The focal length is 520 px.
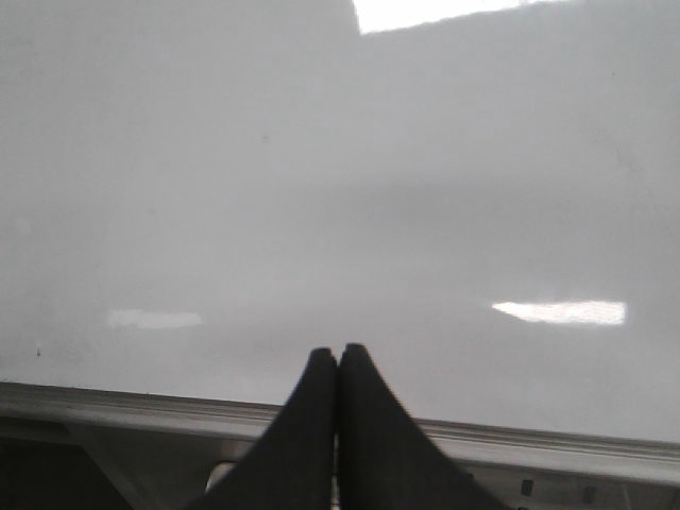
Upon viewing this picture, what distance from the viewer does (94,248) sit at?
12.51 inches

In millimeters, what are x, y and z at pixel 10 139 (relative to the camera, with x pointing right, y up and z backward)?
(-213, 67, -335)

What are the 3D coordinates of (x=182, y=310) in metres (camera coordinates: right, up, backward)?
(-0.094, -0.039, -0.303)

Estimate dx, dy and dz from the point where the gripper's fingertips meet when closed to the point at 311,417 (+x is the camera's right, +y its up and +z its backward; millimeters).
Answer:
(-6, 4, 34)

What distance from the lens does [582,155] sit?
0.835 feet

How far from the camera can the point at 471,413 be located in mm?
265

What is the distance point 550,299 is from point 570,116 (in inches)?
3.54

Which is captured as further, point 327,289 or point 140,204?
point 140,204

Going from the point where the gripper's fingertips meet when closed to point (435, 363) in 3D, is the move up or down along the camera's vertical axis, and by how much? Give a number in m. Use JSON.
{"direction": "down", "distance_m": 0.030}

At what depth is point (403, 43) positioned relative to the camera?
277 mm

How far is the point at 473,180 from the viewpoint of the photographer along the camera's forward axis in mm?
266

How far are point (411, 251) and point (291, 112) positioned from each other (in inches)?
4.04

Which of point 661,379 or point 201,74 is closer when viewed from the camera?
point 661,379

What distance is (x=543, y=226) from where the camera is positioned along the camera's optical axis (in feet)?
0.848

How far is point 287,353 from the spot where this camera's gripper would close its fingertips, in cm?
17.6

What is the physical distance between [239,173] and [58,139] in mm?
124

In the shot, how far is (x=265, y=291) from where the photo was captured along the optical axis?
0.291 metres

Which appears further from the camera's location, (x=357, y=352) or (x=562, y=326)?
(x=562, y=326)

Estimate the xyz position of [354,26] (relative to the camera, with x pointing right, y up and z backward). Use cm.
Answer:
(0.6, 11.8, -28.4)

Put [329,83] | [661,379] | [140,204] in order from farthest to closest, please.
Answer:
1. [140,204]
2. [329,83]
3. [661,379]

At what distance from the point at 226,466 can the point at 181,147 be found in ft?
0.868

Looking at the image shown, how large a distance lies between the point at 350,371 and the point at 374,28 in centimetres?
23.0

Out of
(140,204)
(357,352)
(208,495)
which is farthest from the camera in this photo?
(140,204)

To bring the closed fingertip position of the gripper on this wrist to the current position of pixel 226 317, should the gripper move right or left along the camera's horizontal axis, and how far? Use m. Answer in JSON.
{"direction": "left", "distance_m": 0.067}

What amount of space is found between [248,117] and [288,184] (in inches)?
1.80

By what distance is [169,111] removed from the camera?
12.13 inches

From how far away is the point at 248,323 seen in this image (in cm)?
29.3
